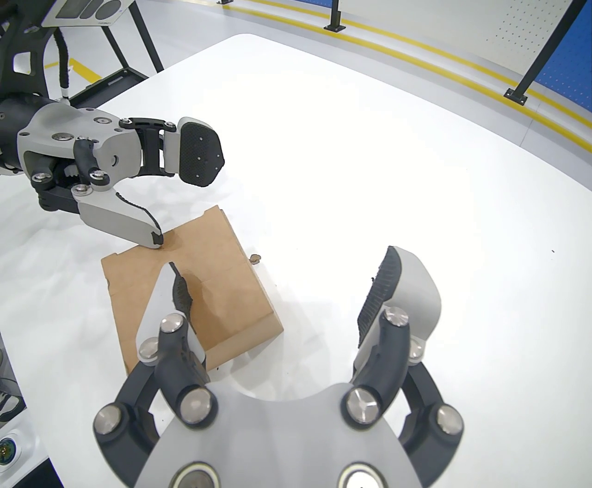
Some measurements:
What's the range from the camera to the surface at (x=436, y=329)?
19.3 centimeters

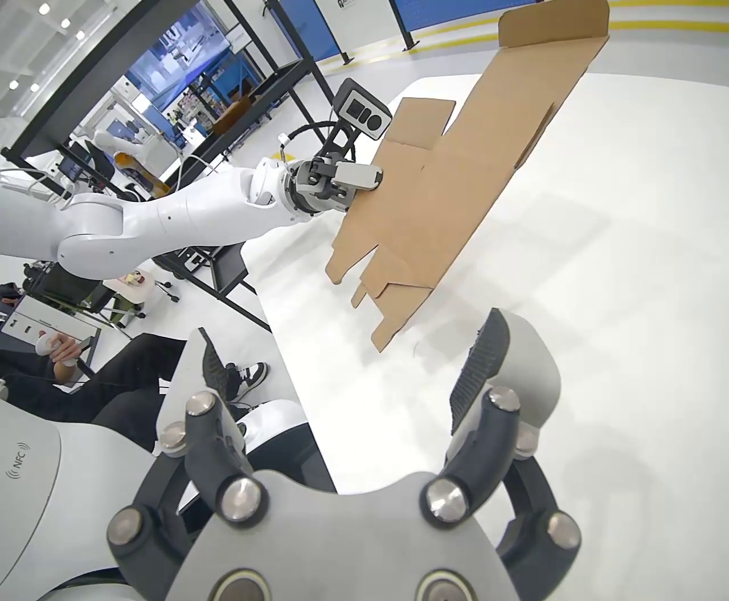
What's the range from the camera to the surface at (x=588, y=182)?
27.7 centimeters

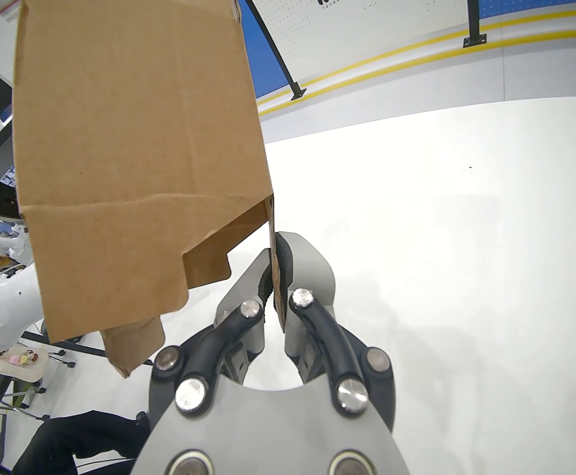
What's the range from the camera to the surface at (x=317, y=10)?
154.3 centimeters

